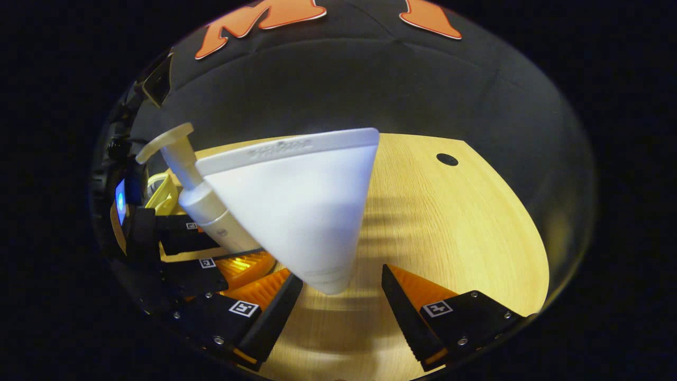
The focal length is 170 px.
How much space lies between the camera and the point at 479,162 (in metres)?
0.314

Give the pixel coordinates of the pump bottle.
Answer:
(212, 211)

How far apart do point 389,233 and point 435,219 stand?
7.6 cm

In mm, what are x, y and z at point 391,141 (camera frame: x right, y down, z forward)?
(131, -158, 398)

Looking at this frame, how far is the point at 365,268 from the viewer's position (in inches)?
6.80

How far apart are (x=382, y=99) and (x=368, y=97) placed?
0.035 meters

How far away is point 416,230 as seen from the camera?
205mm

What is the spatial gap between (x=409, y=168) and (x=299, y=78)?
0.342m

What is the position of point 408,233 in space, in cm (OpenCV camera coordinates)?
(9.0, 5.6, 20.5)

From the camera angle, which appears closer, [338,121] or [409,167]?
[409,167]

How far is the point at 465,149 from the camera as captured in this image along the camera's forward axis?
365 millimetres

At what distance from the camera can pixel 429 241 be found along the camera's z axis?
19.0 cm

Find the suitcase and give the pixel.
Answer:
(161, 192)

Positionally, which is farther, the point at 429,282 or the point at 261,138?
the point at 261,138

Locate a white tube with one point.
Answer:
(301, 211)

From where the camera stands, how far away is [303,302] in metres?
0.144

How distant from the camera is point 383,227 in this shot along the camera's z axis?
214 millimetres

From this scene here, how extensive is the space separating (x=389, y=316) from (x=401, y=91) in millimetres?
478

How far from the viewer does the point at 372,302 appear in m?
0.140

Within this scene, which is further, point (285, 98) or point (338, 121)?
point (338, 121)
